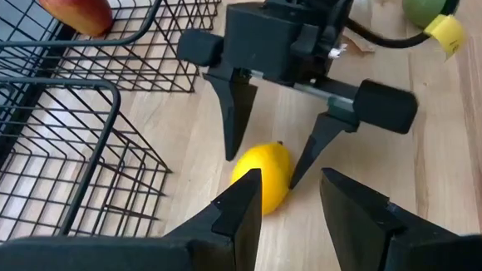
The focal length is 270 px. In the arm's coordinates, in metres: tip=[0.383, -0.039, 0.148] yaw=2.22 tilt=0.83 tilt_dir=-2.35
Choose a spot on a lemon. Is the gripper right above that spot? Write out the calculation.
Lemon: pixel (266, 157)
Where the gripper would land: (303, 234)
Error right in the image: about -0.026 m
Error up in the image: about 0.056 m
Image right, in the arm's axes = (cos(yaw), sin(yaw)) = (cos(2.22), sin(2.22)) = (-0.605, 0.797)
Image up, in the arm's axes = (-sin(yaw), cos(yaw)) = (-0.797, -0.605)
Move = error right * image right + error up * image up = -0.026 * (-0.605, 0.797) + 0.056 * (-0.797, -0.605) = (-0.029, -0.055) m
Target = tip + move = (0.383, -0.039) + (-0.029, -0.055) = (0.354, -0.094) m
Distance to move = sqrt((-0.029)^2 + (-0.055)^2) = 0.062 m
Lined up (within 0.02 m)? 0.062 >= 0.02, so no
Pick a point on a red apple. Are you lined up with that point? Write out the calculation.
Red apple: pixel (77, 5)
Where the gripper would land: (303, 234)
Error right in the image: about -0.285 m
Error up in the image: about 0.291 m
Image right, in the arm's axes = (cos(yaw), sin(yaw)) = (cos(2.22), sin(2.22)) = (-0.605, 0.797)
Image up, in the arm's axes = (-sin(yaw), cos(yaw)) = (-0.797, -0.605)
Move = error right * image right + error up * image up = -0.285 * (-0.605, 0.797) + 0.291 * (-0.797, -0.605) = (-0.060, -0.403) m
Target = tip + move = (0.383, -0.039) + (-0.060, -0.403) = (0.323, -0.442) m
Distance to move = sqrt((-0.060)^2 + (-0.403)^2) = 0.407 m
Lined up (within 0.02 m)? 0.407 >= 0.02, so no
